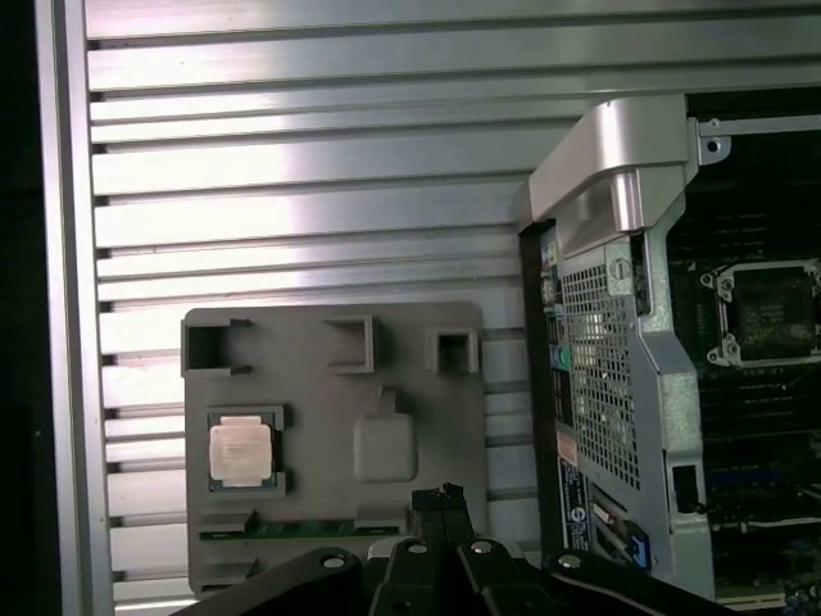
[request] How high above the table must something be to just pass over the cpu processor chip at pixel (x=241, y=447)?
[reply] 2.2 cm.
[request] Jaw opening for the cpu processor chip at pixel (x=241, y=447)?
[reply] 4.4 cm.
